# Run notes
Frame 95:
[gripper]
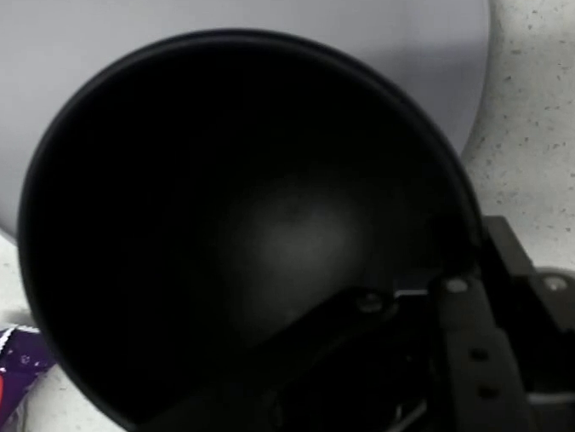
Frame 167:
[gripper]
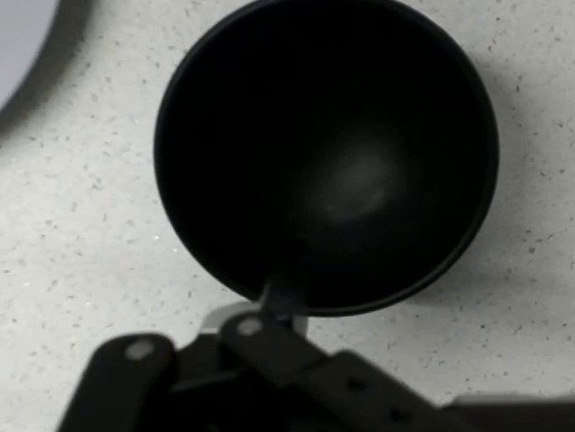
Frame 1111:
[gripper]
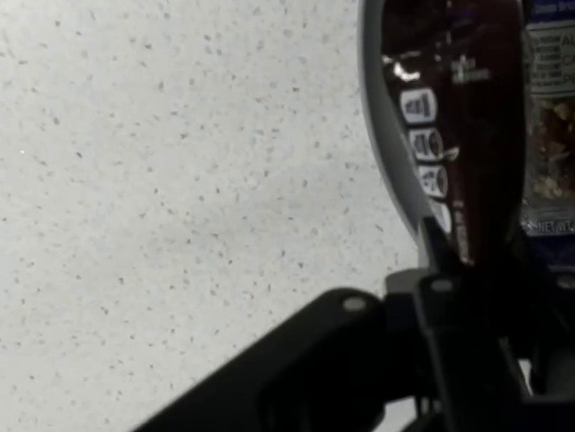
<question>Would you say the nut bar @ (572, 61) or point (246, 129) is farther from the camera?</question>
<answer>point (246, 129)</answer>
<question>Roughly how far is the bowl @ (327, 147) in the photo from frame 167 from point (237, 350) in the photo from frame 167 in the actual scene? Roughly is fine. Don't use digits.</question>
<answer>six inches</answer>
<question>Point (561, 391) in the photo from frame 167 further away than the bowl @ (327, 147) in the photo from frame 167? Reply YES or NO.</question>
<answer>YES</answer>
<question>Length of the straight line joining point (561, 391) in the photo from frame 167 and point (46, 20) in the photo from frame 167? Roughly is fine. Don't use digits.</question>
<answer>twelve inches</answer>
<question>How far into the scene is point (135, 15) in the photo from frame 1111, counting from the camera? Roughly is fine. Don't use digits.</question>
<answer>ten inches</answer>
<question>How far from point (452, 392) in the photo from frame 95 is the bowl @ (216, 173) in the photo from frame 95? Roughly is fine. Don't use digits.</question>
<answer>five inches</answer>
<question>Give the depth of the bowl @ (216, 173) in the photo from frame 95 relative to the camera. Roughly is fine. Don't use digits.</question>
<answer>eight inches</answer>
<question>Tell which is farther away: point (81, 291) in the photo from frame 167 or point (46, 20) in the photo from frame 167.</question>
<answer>point (81, 291) in the photo from frame 167</answer>
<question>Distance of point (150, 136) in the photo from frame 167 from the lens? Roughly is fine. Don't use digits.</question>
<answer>eleven inches</answer>
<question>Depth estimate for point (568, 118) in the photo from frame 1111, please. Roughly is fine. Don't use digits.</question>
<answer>eight inches</answer>
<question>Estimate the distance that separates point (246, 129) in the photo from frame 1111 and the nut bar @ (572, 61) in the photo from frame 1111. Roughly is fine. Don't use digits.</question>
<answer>five inches</answer>
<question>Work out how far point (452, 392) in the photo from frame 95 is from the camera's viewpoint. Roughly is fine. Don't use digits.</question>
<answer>three inches</answer>
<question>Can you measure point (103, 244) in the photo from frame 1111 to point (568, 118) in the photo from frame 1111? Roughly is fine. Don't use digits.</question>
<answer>eight inches</answer>
